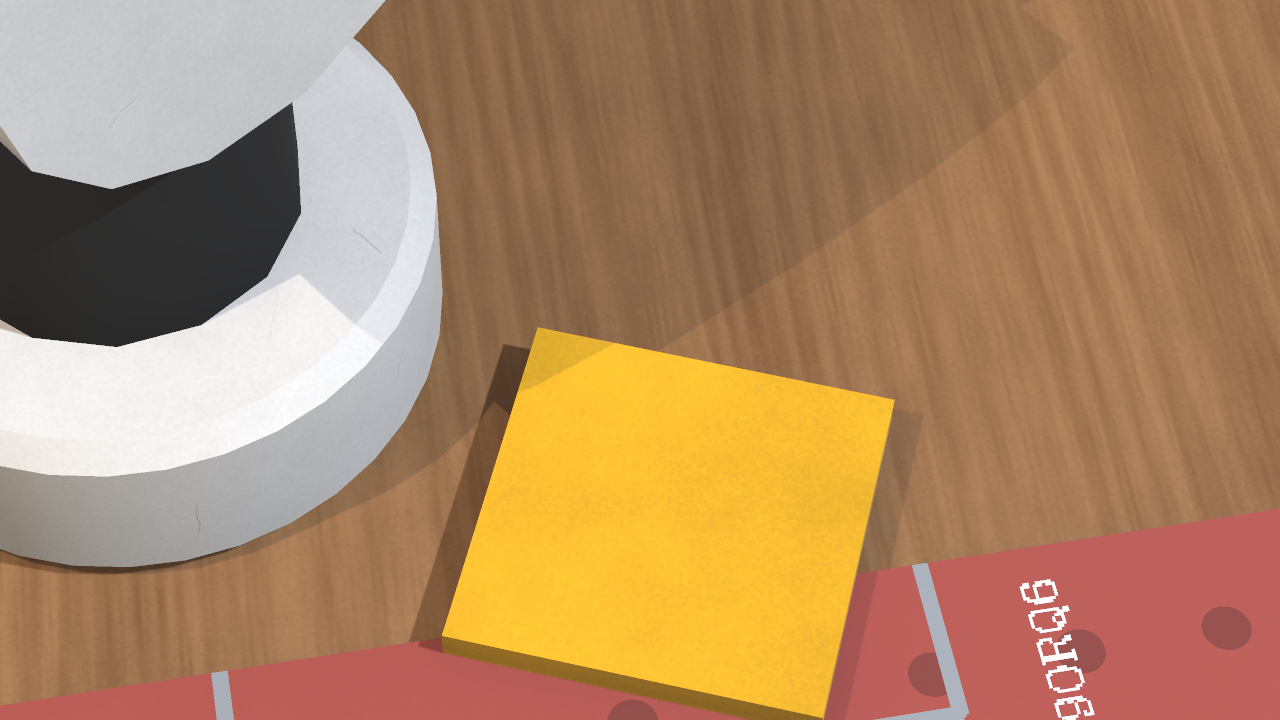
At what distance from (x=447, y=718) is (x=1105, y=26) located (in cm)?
18.6

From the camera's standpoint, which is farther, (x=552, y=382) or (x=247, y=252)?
(x=552, y=382)

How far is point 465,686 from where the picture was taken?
0.478m

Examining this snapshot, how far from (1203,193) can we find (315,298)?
16.3cm

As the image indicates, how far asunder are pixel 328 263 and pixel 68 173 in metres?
0.085

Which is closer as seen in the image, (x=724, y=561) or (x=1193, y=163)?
(x=724, y=561)

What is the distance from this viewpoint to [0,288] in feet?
1.535

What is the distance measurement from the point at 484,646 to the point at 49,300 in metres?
0.086

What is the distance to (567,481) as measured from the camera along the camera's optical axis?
0.493 metres

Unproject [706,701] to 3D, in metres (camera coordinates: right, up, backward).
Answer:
(0.010, -0.053, -0.474)

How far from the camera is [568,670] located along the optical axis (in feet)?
1.561

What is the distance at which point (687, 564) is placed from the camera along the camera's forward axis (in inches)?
19.07

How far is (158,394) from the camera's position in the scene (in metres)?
0.469

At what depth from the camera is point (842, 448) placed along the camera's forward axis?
0.497m

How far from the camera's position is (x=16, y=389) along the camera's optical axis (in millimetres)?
469

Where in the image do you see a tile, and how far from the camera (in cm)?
[672,529], 48.8 cm

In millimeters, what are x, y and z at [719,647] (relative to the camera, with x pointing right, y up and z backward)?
(12, -45, -476)

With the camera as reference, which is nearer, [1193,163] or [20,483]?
[20,483]
